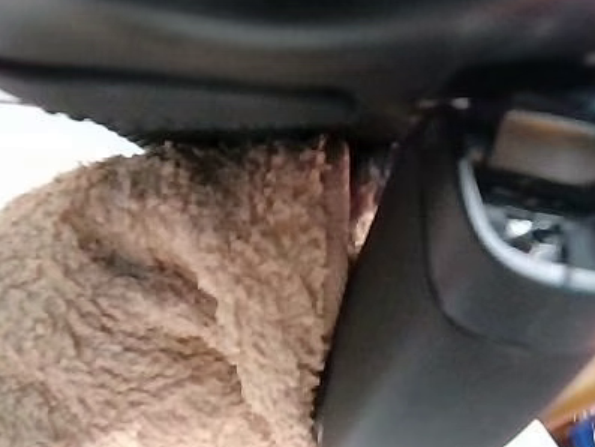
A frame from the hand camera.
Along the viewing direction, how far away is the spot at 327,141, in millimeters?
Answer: approximately 72 millimeters
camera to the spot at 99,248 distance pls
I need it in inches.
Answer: approximately 2.8 inches
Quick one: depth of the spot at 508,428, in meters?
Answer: approximately 0.067 meters
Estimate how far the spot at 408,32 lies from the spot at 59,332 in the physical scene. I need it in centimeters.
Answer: approximately 6.8 centimeters
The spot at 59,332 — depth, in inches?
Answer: approximately 2.9 inches
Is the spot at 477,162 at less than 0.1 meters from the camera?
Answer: yes
